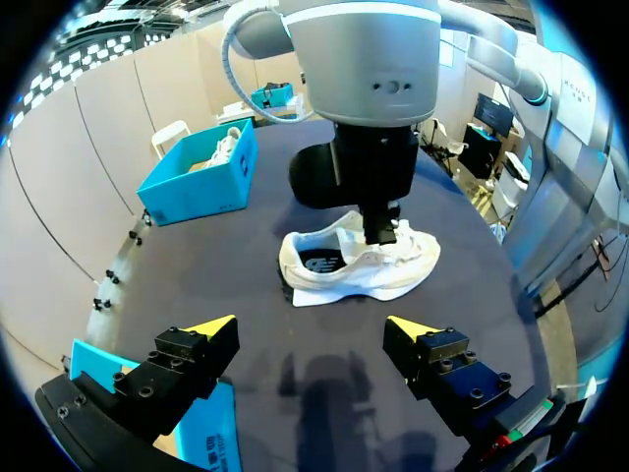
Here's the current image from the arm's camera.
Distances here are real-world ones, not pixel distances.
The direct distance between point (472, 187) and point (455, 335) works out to 2.522 m.
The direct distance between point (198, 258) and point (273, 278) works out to 0.195 m.
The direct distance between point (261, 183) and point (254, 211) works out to 0.126 m.
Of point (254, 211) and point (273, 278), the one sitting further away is point (254, 211).
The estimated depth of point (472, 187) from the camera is 1.775 m.
